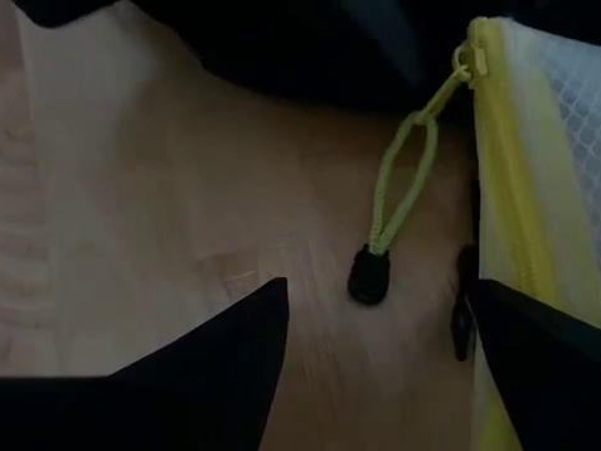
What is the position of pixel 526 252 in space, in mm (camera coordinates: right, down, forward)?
(55, 7, 94)

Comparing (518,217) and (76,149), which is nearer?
(518,217)

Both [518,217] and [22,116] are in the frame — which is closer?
[518,217]

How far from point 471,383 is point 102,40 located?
0.18m

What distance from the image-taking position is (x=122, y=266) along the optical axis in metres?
0.14

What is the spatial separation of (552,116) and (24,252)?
0.529 ft

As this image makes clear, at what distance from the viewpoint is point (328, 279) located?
135 millimetres

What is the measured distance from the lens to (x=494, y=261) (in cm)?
10.4

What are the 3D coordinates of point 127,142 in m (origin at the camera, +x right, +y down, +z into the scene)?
(-0.061, -0.030, 0.153)

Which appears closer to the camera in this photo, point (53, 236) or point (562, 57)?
point (562, 57)

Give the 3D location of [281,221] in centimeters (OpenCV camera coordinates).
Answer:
(-0.6, -0.1, 14.2)

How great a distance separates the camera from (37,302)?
0.13 m

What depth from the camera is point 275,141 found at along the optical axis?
153 mm

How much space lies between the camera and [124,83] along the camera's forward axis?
0.16 meters

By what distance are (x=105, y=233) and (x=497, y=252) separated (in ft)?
0.40

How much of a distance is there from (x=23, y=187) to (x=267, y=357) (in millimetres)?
113

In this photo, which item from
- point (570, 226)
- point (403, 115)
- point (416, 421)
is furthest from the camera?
point (403, 115)

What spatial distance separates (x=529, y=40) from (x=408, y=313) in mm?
86

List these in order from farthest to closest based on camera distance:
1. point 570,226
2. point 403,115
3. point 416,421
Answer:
point 403,115, point 416,421, point 570,226

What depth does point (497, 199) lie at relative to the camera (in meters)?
0.10

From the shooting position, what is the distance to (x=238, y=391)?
0.07m

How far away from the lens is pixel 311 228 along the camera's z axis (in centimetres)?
14.1

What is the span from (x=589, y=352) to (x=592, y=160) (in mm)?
55
